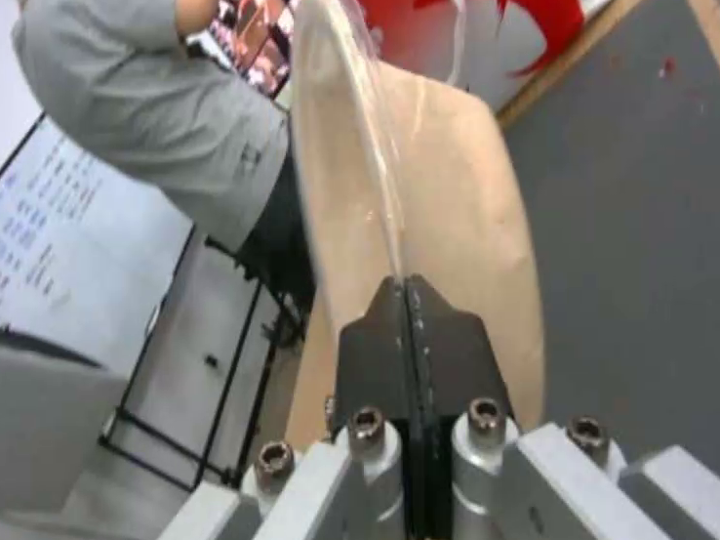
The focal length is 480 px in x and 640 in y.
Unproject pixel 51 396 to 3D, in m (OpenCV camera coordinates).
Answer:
(-0.902, 0.279, 1.374)

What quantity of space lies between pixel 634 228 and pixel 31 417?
62.12 inches

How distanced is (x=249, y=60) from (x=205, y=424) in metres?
1.687

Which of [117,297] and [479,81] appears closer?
[479,81]

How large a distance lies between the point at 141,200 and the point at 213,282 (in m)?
0.578

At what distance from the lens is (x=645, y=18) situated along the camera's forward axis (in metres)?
0.481

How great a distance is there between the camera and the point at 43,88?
1.065 metres

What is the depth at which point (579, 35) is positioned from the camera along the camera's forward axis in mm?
559

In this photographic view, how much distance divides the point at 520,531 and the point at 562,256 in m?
0.388

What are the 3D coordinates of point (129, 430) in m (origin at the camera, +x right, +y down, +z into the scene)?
(-1.143, 0.598, 2.337)

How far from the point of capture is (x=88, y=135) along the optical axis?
43.62 inches

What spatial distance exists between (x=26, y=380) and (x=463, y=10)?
1384 millimetres

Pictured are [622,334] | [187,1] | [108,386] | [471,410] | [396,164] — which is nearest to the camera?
[471,410]

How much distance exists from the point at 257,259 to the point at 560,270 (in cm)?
97.7

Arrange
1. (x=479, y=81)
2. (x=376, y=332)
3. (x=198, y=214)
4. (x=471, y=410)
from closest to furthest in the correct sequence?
(x=471, y=410) < (x=376, y=332) < (x=479, y=81) < (x=198, y=214)

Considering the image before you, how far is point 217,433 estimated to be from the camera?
278.5cm

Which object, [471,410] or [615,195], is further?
[615,195]

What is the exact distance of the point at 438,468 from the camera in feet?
0.323

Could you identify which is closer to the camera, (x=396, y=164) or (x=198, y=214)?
(x=396, y=164)

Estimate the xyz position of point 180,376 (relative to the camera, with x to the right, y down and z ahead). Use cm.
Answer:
(-103.7, 46.4, 272.8)

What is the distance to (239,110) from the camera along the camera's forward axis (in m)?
1.171

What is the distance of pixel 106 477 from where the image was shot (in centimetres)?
240.3

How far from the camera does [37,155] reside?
2340mm
